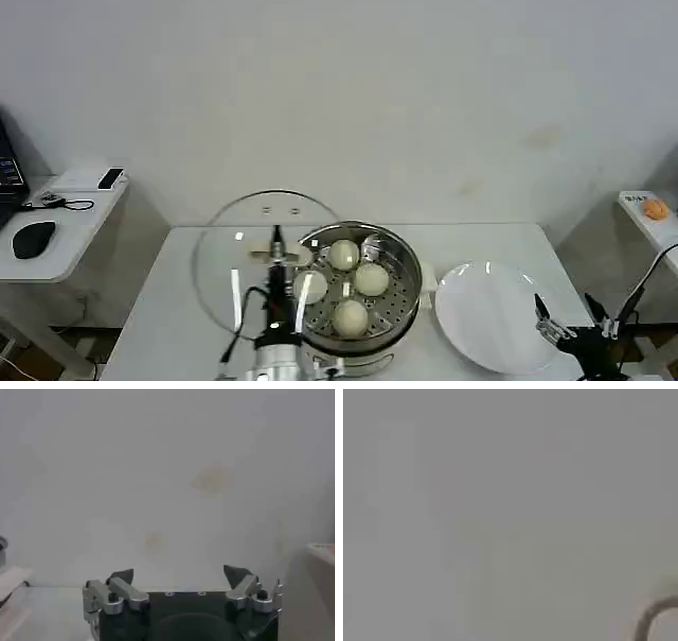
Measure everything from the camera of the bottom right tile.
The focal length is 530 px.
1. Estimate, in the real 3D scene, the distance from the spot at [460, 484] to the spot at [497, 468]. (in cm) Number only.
5.4
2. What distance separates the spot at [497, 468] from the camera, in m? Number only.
0.637
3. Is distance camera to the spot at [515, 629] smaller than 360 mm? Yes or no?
No
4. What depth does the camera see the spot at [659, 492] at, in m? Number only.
0.567
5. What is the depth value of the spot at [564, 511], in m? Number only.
0.618
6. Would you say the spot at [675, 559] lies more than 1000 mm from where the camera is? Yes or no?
No
